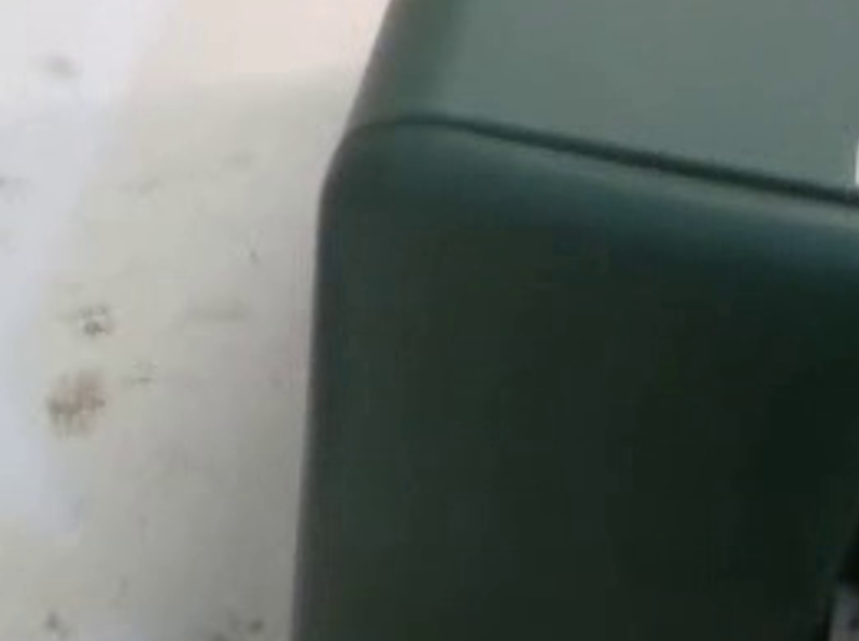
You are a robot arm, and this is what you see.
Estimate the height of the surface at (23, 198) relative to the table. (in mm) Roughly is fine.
Around 0 mm.
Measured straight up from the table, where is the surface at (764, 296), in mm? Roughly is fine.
Around 149 mm.
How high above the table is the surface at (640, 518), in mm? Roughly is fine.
Around 113 mm.
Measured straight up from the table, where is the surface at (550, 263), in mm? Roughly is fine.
Around 147 mm.
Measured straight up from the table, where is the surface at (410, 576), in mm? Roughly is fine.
Around 93 mm.
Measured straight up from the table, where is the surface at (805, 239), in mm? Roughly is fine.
Around 154 mm.
